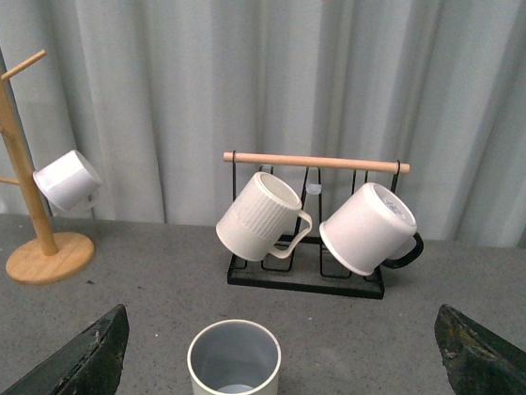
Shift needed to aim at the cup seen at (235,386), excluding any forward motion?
Move the gripper 1.8cm left and 27.8cm down.
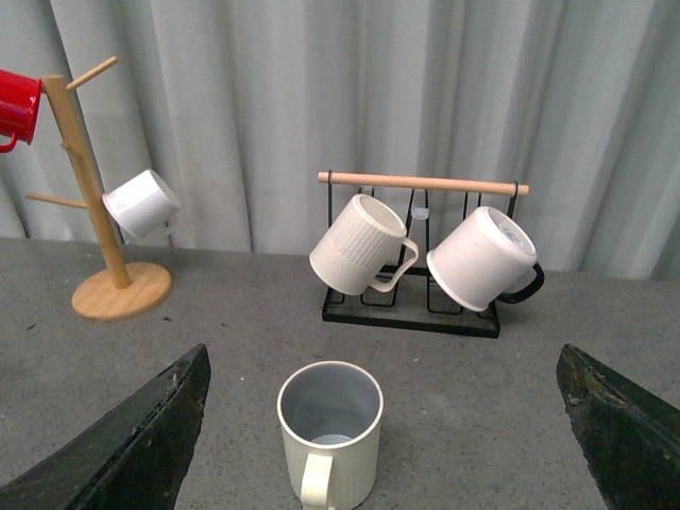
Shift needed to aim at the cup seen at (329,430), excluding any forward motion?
Move the gripper 1.9cm left and 27.3cm down.
